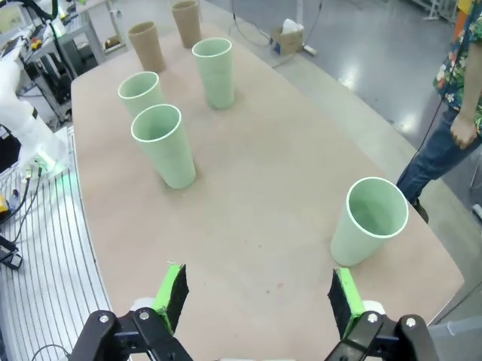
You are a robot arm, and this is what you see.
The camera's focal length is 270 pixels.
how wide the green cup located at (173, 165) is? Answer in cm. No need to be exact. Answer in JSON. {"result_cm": 8}
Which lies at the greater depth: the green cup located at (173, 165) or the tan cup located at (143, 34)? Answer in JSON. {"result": "tan cup"}
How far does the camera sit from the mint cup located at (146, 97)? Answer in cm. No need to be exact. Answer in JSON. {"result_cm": 48}
